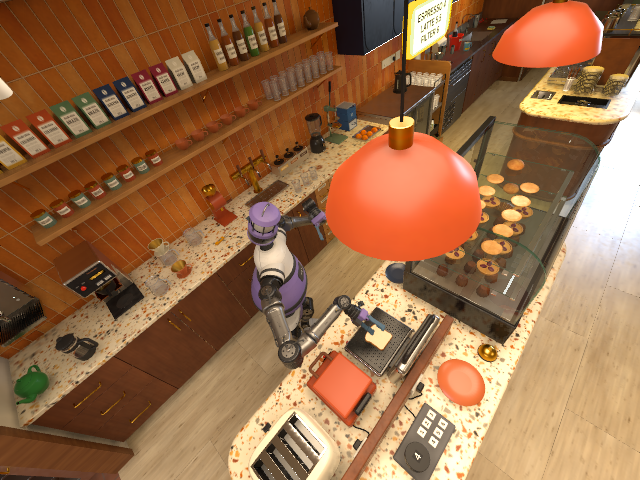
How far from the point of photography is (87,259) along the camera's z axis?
170.3 cm

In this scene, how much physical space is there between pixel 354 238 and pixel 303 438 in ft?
3.160

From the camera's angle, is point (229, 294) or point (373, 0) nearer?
point (229, 294)

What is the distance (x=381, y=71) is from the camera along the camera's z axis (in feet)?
11.452

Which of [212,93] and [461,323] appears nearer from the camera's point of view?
[461,323]

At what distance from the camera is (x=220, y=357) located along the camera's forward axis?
8.339 feet

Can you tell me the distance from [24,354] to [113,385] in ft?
2.061

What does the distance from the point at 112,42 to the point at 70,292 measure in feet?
5.437

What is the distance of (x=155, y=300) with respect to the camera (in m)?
1.961

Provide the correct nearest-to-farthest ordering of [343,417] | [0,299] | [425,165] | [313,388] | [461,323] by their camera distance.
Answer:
[425,165] → [343,417] → [313,388] → [461,323] → [0,299]

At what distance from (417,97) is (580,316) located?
108.68 inches

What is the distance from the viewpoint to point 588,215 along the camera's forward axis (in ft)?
9.428

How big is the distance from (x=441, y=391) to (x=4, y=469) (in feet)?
7.926

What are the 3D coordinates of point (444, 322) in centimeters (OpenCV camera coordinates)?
(59.1, 39.1, 130.9)

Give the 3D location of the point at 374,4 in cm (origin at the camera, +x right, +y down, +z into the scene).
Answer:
(49.3, -213.0, 249.6)

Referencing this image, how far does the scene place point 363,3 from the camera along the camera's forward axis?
7.884 feet

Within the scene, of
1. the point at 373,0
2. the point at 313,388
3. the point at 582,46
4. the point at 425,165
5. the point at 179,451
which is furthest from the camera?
the point at 373,0

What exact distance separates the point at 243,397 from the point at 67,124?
2201 mm

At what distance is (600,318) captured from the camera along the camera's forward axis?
2200 mm

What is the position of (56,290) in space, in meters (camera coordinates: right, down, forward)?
(-1.805, 0.346, 1.890)

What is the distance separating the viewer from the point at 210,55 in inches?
78.51

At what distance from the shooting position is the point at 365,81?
10.963 feet

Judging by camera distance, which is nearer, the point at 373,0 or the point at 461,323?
the point at 461,323
